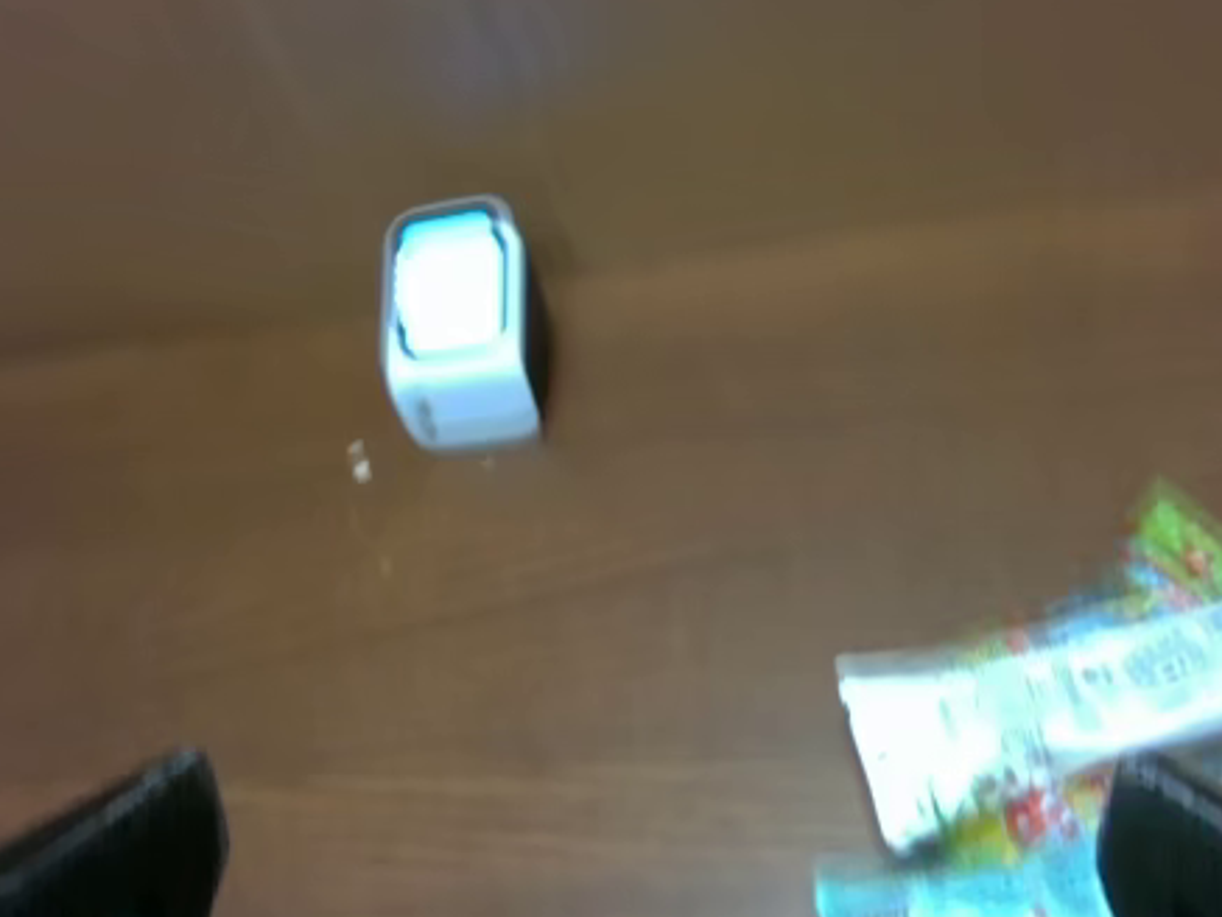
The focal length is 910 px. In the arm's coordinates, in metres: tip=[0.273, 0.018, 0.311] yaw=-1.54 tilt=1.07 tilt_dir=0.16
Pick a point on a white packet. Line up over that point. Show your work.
White packet: at (1086, 703)
Going straight down, the gripper lands: below the image
Error right in the image ≈ 0.109 m
Error up in the image ≈ 0.111 m
Image right, in the arm's axes = (cos(yaw), sin(yaw)) = (cos(-1.54), sin(-1.54)) = (0.031, -1.000)
Image up, in the arm's axes = (-sin(yaw), cos(yaw)) = (1.000, 0.031)
Move = error right × image right + error up × image up = 0.109 × (0.031, -1.000) + 0.111 × (1.000, 0.031) = (0.114, -0.106) m
New position = tip + move = (0.273, 0.018) + (0.114, -0.106) = (0.387, -0.088) m
Distance to move = √(0.114² + (-0.106)²) = 0.156 m
Lined up before moving (within 0.02 m)? 0.156 ≥ 0.02, so no
